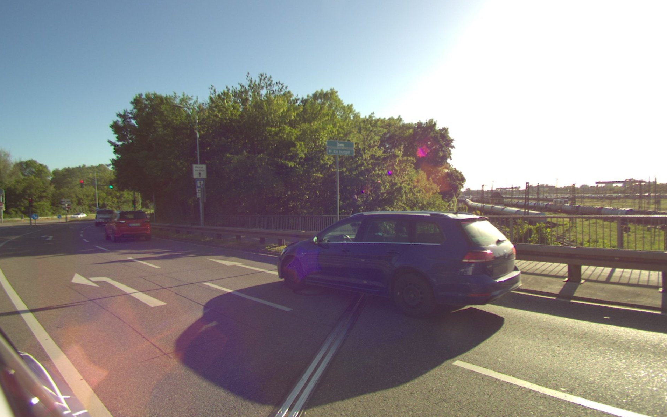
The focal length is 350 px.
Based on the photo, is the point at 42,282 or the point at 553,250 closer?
the point at 553,250

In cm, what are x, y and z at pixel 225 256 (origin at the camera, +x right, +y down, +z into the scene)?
(-371, 161, 1200)

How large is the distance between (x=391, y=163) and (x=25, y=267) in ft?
52.9

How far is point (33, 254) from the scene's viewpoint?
13613 mm

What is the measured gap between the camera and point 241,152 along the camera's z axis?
81.1ft

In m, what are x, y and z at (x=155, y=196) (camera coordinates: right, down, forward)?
(-19.64, -1.28, 38.24)

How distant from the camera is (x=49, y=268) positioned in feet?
32.9

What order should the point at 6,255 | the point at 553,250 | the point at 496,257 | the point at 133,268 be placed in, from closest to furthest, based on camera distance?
the point at 553,250 < the point at 496,257 < the point at 133,268 < the point at 6,255

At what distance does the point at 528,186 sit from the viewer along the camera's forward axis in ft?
171

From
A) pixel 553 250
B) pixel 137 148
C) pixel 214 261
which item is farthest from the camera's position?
pixel 137 148

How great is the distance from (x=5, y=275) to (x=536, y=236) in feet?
38.4

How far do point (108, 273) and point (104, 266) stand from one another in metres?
1.53

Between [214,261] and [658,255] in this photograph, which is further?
[214,261]

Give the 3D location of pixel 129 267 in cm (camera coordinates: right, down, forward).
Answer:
(-576, 163, 980)

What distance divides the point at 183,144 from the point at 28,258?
17969 millimetres

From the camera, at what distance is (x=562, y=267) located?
3.77m

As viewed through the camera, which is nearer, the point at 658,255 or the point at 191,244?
the point at 658,255

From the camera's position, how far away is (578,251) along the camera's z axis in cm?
387

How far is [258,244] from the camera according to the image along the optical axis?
1429cm

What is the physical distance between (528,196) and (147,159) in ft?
164

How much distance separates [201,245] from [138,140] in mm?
21918

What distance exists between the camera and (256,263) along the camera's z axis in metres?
10.3

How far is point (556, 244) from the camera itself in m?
3.84
